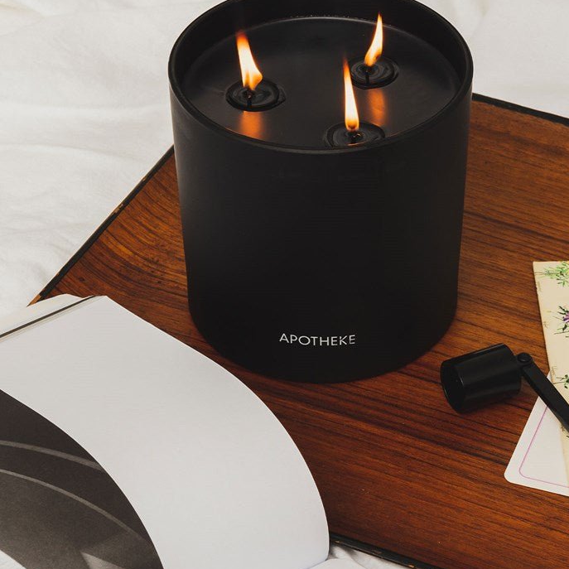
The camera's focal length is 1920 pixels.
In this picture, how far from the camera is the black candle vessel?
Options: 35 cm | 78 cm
78 cm
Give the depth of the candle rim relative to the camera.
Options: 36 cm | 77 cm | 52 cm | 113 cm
77 cm
